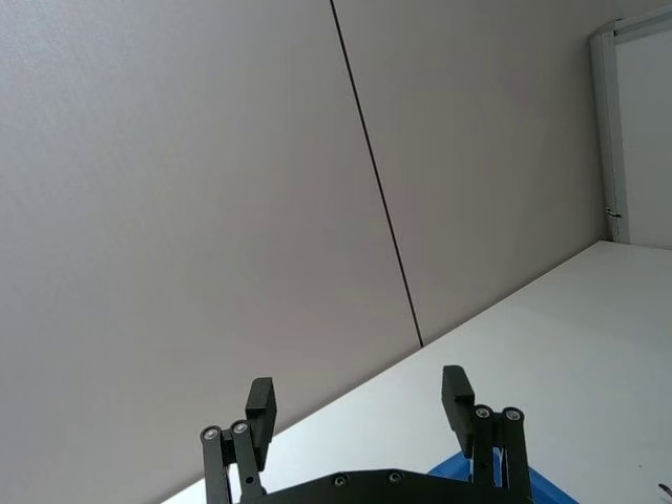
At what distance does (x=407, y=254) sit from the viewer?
22.94 inches

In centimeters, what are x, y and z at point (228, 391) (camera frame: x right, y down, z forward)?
(-13.0, 17.3, 49.1)

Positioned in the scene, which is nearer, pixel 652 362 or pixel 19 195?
pixel 19 195

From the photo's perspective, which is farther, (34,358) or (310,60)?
(310,60)

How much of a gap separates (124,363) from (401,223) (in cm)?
37.6

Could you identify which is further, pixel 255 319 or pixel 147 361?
pixel 255 319

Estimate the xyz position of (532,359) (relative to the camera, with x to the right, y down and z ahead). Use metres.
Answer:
(0.244, 0.142, 0.514)

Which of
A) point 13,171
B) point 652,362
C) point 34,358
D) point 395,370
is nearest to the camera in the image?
point 13,171

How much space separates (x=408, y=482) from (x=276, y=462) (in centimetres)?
40.6

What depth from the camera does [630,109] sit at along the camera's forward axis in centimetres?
64.7

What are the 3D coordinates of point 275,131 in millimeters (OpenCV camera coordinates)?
(-71, -131, 475)

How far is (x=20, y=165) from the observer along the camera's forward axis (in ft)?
1.225

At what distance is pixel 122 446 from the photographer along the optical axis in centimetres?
44.4

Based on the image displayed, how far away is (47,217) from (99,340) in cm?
13.2

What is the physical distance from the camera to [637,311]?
544 mm

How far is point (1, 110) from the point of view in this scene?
36.3cm

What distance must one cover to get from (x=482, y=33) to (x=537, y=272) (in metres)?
0.393

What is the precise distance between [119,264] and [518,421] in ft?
1.313

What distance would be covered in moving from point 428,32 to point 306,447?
0.546 metres

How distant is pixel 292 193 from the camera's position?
49.4 cm

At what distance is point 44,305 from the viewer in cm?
39.6

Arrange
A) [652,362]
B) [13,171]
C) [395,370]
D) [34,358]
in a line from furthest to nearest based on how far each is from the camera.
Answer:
[395,370]
[652,362]
[34,358]
[13,171]

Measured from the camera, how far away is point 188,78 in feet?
1.399
